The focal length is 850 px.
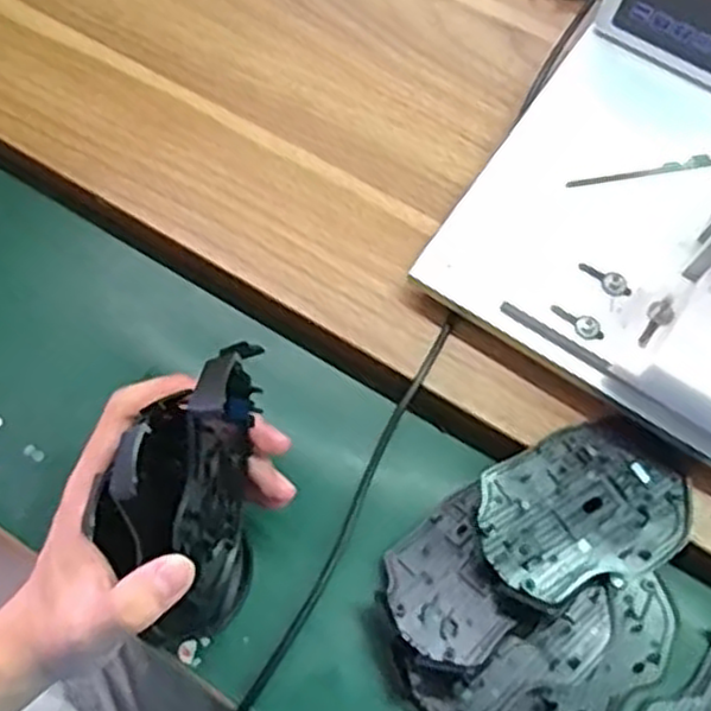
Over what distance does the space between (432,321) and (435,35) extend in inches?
8.22

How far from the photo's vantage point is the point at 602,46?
528 mm

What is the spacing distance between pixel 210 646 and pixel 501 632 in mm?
142

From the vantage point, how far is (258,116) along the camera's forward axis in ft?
1.709

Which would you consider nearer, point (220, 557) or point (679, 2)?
point (220, 557)

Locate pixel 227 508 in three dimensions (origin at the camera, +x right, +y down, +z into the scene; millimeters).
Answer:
(-60, 70, 396)

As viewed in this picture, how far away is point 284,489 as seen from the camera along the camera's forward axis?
1.333ft

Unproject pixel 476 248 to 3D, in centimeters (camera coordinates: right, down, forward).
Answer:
(6.4, -5.8, 46.4)

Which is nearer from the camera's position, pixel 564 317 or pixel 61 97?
pixel 564 317

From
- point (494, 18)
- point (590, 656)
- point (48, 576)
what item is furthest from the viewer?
point (494, 18)

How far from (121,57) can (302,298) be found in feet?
0.679

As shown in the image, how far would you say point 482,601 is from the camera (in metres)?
0.434

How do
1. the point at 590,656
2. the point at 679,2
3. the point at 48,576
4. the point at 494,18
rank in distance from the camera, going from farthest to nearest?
the point at 494,18 → the point at 679,2 → the point at 590,656 → the point at 48,576

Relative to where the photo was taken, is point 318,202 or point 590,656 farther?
point 318,202

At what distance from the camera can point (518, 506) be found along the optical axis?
1.436ft

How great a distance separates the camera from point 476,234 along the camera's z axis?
468 millimetres

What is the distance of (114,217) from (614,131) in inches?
11.59

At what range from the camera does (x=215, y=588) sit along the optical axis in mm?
396

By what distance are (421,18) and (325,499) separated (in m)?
0.323

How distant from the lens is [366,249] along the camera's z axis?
0.492m

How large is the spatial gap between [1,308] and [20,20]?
0.661 feet

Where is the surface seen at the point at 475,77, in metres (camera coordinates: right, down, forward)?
(0.076, -0.177, 0.543)

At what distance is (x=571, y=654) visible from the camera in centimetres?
42.9
